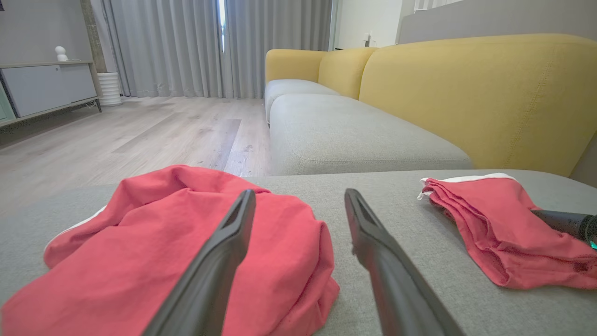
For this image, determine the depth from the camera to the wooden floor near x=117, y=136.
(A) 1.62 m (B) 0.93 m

(A)

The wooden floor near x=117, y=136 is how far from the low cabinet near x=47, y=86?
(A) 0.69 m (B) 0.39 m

(A)

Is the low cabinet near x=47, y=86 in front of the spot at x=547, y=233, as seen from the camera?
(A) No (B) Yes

(A)

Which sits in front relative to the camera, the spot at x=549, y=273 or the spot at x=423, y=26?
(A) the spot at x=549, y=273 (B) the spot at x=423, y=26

(A)

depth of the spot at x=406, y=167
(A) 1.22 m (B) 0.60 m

(B)

